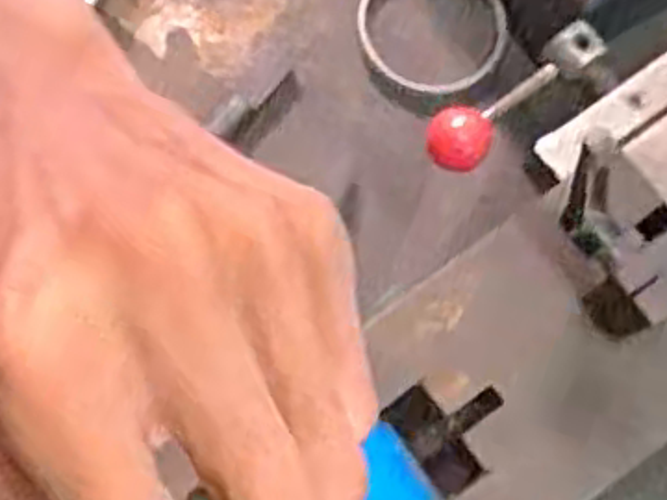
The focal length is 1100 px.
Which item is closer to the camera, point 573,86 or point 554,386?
point 554,386

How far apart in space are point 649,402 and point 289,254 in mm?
323

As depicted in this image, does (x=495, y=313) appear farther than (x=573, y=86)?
No

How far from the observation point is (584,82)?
1.704 ft

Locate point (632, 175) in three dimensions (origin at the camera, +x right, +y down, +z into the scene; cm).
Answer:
(12.9, -3.3, 48.6)

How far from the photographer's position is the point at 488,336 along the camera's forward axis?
46.9 cm

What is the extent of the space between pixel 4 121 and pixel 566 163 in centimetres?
32.9

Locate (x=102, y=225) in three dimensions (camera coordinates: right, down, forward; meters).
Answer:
(-0.035, -0.004, 0.164)

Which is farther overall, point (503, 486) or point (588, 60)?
point (588, 60)

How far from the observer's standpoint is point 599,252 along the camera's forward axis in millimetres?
438

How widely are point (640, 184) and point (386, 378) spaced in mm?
139

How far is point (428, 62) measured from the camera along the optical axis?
63.4cm

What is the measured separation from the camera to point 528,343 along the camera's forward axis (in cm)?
46.9

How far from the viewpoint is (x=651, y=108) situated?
0.50m

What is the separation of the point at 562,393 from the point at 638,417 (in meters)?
0.03

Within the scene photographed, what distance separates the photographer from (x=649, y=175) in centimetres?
48.5

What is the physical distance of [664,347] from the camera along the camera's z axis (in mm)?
472

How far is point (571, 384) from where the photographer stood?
1.530 ft

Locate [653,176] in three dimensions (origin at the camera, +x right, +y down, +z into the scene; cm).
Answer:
(13.7, -3.2, 48.4)

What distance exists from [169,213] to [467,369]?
31.6cm

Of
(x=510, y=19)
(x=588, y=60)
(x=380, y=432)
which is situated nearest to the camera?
(x=380, y=432)

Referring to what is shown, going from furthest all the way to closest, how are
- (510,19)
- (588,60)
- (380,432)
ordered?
(510,19) → (588,60) → (380,432)

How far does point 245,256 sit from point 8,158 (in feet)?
0.17
